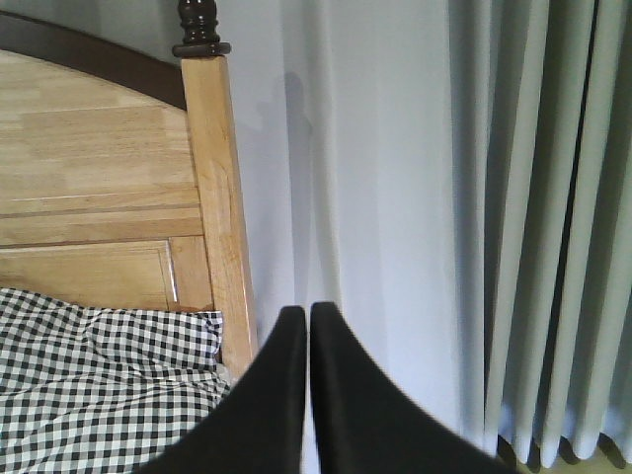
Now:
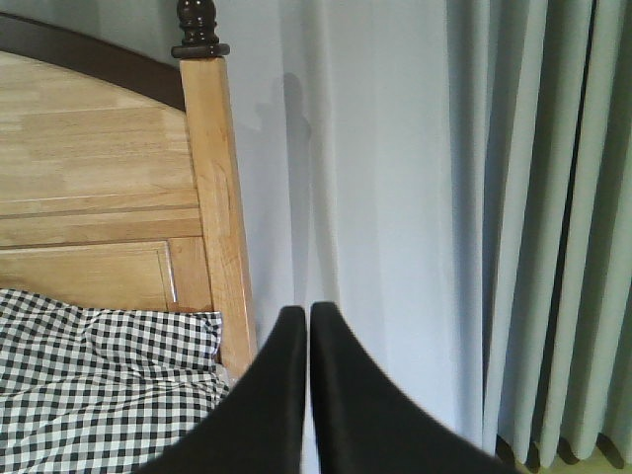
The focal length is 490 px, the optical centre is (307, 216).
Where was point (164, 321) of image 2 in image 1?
[165, 320]
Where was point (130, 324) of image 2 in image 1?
[131, 323]
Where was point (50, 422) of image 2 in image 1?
[51, 421]
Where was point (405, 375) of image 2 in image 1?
[406, 375]
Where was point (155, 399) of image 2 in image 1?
[156, 398]
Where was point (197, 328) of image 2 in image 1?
[198, 327]
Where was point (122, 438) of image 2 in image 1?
[123, 438]
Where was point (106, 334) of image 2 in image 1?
[106, 333]
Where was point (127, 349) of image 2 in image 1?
[128, 348]
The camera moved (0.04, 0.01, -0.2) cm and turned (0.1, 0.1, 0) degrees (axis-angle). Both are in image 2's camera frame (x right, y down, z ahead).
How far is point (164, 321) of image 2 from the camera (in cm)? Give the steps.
Same point in image 1: (165, 320)
Lens distortion: small
Corrected for the turn = (165, 320) rotated by (-0.1, -0.1, 0) degrees = (164, 321)
Shift in x = 164 - 164 = 0 px, too small to triangulate
Depth ~ 88.3 cm
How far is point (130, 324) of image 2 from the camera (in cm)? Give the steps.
Same point in image 1: (131, 323)
Lens distortion: small
Corrected for the turn = (131, 323) rotated by (-0.1, -0.1, 0) degrees = (130, 324)
Shift in x = 130 - 130 = 0 px, too small to triangulate
Depth ~ 86.9 cm
